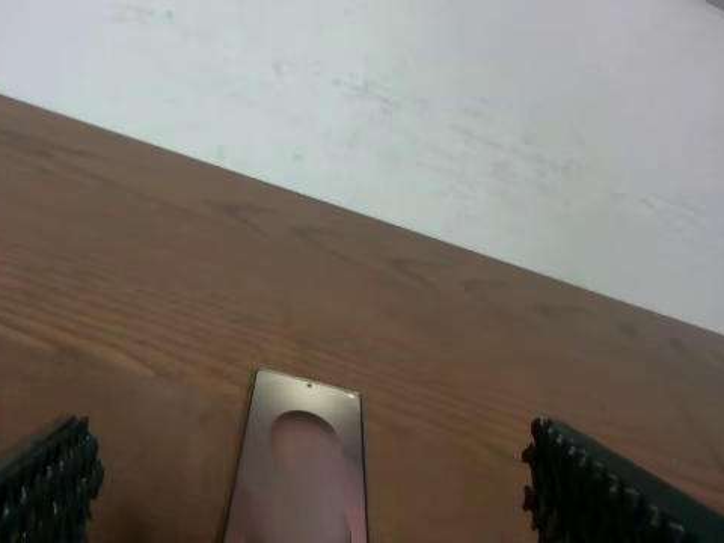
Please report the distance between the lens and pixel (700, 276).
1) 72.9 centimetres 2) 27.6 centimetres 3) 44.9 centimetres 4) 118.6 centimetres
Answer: 1) 72.9 centimetres
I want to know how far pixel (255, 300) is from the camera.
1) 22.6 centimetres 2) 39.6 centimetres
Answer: 2) 39.6 centimetres
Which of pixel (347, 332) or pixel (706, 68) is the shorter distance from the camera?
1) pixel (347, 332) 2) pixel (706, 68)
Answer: 1) pixel (347, 332)
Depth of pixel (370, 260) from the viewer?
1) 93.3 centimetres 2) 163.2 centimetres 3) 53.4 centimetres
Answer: 3) 53.4 centimetres
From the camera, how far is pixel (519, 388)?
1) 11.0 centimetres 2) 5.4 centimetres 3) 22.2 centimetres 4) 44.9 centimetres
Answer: 4) 44.9 centimetres
